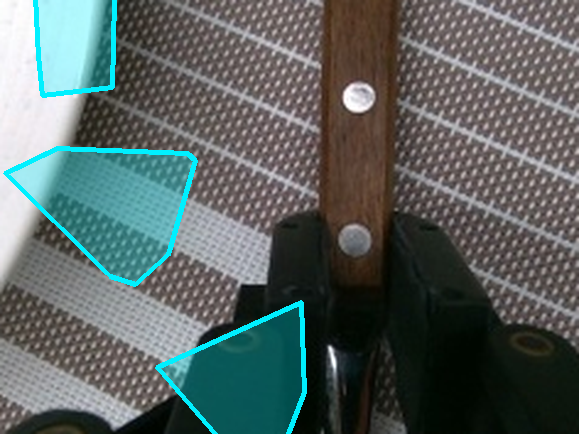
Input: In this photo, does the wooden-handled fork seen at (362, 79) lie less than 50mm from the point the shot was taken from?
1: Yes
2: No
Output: 2
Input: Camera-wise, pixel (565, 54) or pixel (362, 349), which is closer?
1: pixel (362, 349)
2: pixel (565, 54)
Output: 1
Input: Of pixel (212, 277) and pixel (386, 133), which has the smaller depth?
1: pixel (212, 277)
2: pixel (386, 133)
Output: 2
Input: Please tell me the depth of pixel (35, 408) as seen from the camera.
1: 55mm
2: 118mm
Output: 2
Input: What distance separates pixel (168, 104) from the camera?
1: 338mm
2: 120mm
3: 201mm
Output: 2
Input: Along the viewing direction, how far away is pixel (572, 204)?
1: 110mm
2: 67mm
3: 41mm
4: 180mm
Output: 1
